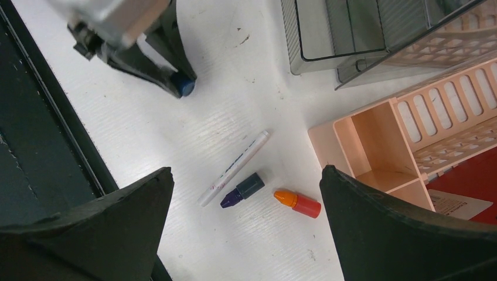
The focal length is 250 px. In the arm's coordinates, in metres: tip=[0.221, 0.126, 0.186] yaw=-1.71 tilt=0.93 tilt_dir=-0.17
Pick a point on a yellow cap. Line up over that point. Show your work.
Yellow cap: pixel (287, 197)
Spot straight below the gripper: (242, 163)
Offset right in the picture ≈ 0.055 m
Offset up in the picture ≈ -0.041 m
Picture right, in the arm's axes = (cos(yaw), sin(yaw)) = (cos(-1.71), sin(-1.71)) = (-0.139, -0.990)
Picture up, in the arm's axes = (-sin(yaw), cos(yaw)) = (0.990, -0.139)
Move = offset right × picture right + offset up × picture up = 0.055 × (-0.139, -0.990) + (-0.041) × (0.990, -0.139) = (-0.048, -0.049) m
New position = tip + move = (0.221, 0.126) + (-0.048, -0.049) = (0.173, 0.077) m
Length of the move = √((-0.048)² + (-0.049)²) = 0.069 m
Lined up before moving (within 0.02 m)? 0.069 ≥ 0.02, so no
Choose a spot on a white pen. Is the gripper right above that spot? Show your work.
White pen: pixel (247, 154)
Spot straight below the gripper: (242, 163)
Offset right in the picture ≈ 0.007 m
Offset up in the picture ≈ 0.011 m
Picture right, in the arm's axes = (cos(yaw), sin(yaw)) = (cos(-1.71), sin(-1.71)) = (-0.139, -0.990)
Picture up, in the arm's axes = (-sin(yaw), cos(yaw)) = (0.990, -0.139)
Move = offset right × picture right + offset up × picture up = 0.007 × (-0.139, -0.990) + 0.011 × (0.990, -0.139) = (0.010, -0.008) m
New position = tip + move = (0.221, 0.126) + (0.010, -0.008) = (0.231, 0.118) m
Length of the move = √(0.010² + (-0.008)²) = 0.013 m
Lined up (within 0.02 m)? 0.013 < 0.02, so yes
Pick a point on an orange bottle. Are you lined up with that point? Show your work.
Orange bottle: pixel (302, 204)
Spot straight below the gripper: (242, 163)
Offset right in the picture ≈ 0.074 m
Offset up in the picture ≈ -0.049 m
Picture right, in the arm's axes = (cos(yaw), sin(yaw)) = (cos(-1.71), sin(-1.71)) = (-0.139, -0.990)
Picture up, in the arm's axes = (-sin(yaw), cos(yaw)) = (0.990, -0.139)
Move = offset right × picture right + offset up × picture up = 0.074 × (-0.139, -0.990) + (-0.049) × (0.990, -0.139) = (-0.059, -0.066) m
New position = tip + move = (0.221, 0.126) + (-0.059, -0.066) = (0.162, 0.060) m
Length of the move = √((-0.059)² + (-0.066)²) = 0.089 m
Lined up (within 0.02 m)? 0.089 ≥ 0.02, so no
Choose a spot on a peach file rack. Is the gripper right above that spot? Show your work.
Peach file rack: pixel (399, 152)
Spot straight below the gripper: (242, 163)
Offset right in the picture ≈ 0.162 m
Offset up in the picture ≈ 0.014 m
Picture right, in the arm's axes = (cos(yaw), sin(yaw)) = (cos(-1.71), sin(-1.71)) = (-0.139, -0.990)
Picture up, in the arm's axes = (-sin(yaw), cos(yaw)) = (0.990, -0.139)
Move = offset right × picture right + offset up × picture up = 0.162 × (-0.139, -0.990) + 0.014 × (0.990, -0.139) = (-0.009, -0.162) m
New position = tip + move = (0.221, 0.126) + (-0.009, -0.162) = (0.212, -0.036) m
Length of the move = √((-0.009)² + (-0.162)²) = 0.162 m
Lined up (within 0.02 m)? 0.162 ≥ 0.02, so no
